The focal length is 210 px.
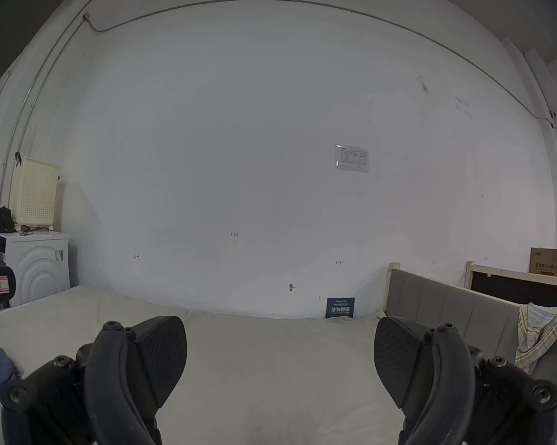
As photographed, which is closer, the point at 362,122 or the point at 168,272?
the point at 168,272

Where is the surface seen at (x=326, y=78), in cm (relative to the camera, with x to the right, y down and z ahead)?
(33.6, -100.6, 123.6)

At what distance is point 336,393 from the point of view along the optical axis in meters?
0.484

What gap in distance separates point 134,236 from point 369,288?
1511mm

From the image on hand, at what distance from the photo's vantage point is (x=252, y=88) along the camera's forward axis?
1.210 meters

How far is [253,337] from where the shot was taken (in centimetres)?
85.1

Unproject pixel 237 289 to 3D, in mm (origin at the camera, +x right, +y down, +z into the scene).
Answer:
(-237, 382, 1158)

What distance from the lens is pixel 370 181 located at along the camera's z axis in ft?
4.018

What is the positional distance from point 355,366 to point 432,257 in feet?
3.426

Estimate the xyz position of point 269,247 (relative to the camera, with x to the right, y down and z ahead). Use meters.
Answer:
(-0.052, 0.143, 1.180)

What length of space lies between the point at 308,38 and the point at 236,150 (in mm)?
1137

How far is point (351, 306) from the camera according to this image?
118.2 cm

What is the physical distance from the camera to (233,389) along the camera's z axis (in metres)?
0.494

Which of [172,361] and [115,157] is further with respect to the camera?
[115,157]

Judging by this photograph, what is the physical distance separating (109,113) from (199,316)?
1641 millimetres

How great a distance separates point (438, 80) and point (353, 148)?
4.365 feet

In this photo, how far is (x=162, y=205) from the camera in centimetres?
116.3

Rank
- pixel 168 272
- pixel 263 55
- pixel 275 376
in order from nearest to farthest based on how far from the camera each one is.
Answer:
pixel 275 376, pixel 168 272, pixel 263 55

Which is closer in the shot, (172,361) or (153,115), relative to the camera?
(172,361)

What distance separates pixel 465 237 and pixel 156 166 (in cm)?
229.7

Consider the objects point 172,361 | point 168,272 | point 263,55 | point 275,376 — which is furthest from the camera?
point 263,55

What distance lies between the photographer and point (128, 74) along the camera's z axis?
117.5 centimetres

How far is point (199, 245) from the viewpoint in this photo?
116.2 centimetres
